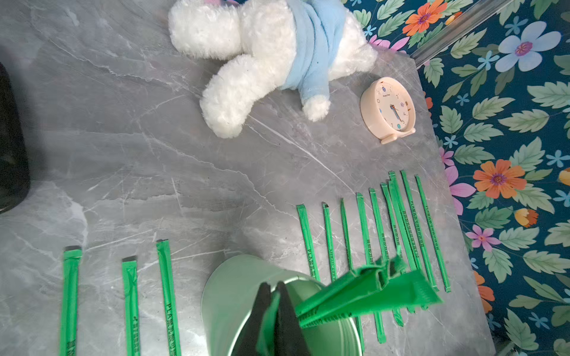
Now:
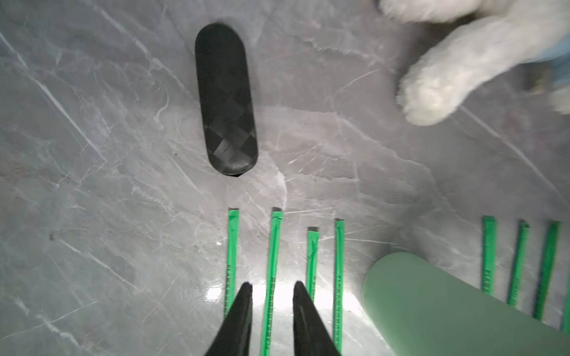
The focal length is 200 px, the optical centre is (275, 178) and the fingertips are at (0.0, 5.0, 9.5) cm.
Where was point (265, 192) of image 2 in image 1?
[52, 231]
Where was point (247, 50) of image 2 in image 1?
[14, 72]
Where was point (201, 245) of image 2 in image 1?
out of view
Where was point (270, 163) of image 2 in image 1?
[58, 193]
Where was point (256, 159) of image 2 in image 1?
[30, 191]
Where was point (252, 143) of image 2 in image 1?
[8, 171]
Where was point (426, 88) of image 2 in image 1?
[211, 105]
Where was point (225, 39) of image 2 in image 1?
out of view
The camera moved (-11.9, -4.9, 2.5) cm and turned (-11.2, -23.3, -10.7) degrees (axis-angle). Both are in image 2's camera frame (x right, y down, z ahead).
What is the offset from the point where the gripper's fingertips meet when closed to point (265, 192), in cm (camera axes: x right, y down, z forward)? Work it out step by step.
In image 1: (52, 231)
Lens distortion: small
Corrected for the turn = (52, 231) rotated by (11.2, 23.3, 10.7) degrees = (183, 158)
Shift in x = 183 - 265 = -82 px
Pixels from centre = 183 - 275 = -92 px
Depth = (focal length * move right - pixels from centre * move ahead) / shift = (200 * (-11.9) - (-92) * 2.5) / (-82) = (-2380 - (-230)) / (-82) = -2150 / (-82) = 26.2 cm
Right of the camera ~ -1.4 cm
Down from the camera ~ 1.7 cm
From the fingertips = (right, down, depth) - fingertips = (-1.4, 1.7, 26.2) - (0.0, 5.0, 9.5) = (-1.4, -3.3, 16.7) cm
Would closing now pinch that exact spot? no
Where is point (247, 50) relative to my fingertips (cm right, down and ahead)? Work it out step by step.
In image 1: (14, 72)
Lens distortion: small
Corrected for the turn = (14, 72) rotated by (11.2, 23.3, 10.7) degrees = (166, 29)
Shift in x = 166 - 247 = -81 px
Pixels from centre = 166 - 275 = -109 px
Depth = (focal length * move right - pixels from centre * move ahead) / shift = (200 * (-11.9) - (-109) * 2.5) / (-81) = (-2380 - (-272.5)) / (-81) = -2107.5 / (-81) = 26.0 cm
Right of the camera ~ -3.6 cm
Down from the camera ~ -15.7 cm
From the fingertips = (right, down, depth) - fingertips = (-3.6, -15.7, 26.0) - (0.0, 5.0, 9.5) = (-3.6, -20.7, 16.5) cm
Would closing now pinch that exact spot? no
